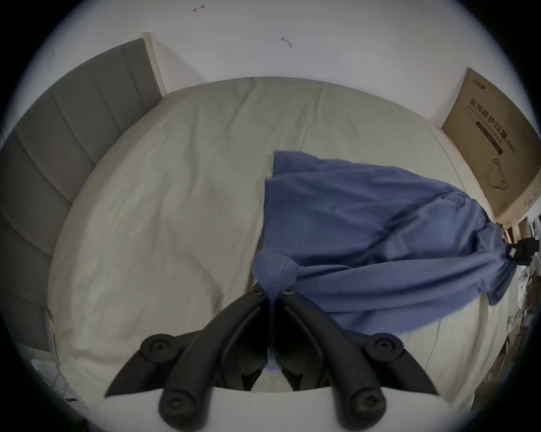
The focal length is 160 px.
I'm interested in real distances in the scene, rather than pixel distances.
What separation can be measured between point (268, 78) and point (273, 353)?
2.409 ft

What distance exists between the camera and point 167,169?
0.712 ft

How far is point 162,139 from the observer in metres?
0.269

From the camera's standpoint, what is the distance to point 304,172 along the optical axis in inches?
7.97

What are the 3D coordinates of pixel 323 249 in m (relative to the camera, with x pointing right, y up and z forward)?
(0.054, -0.034, 0.159)

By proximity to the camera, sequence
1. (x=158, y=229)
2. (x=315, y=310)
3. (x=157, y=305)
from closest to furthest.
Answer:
(x=315, y=310), (x=157, y=305), (x=158, y=229)

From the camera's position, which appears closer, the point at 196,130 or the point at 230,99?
the point at 196,130

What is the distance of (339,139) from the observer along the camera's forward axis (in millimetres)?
248

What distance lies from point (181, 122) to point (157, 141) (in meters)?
0.076

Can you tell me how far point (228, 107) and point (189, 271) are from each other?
0.364m

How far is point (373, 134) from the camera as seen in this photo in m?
0.269

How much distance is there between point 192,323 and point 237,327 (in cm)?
9.6

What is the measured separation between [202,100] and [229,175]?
0.371m

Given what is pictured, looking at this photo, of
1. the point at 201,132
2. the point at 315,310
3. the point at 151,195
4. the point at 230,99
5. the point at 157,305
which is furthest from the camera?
the point at 230,99

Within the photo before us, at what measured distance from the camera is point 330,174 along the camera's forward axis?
199 mm

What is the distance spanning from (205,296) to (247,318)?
3.33 inches

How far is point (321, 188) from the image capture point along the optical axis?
188mm

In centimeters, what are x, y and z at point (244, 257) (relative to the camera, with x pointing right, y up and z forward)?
(-2.5, -4.0, 15.1)

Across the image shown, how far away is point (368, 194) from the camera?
7.48 inches

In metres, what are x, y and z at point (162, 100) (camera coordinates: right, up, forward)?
(-0.477, 0.513, 0.470)

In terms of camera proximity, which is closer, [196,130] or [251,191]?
[251,191]

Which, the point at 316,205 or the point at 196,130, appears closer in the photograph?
the point at 316,205

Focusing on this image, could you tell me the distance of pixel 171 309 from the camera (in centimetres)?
12.2
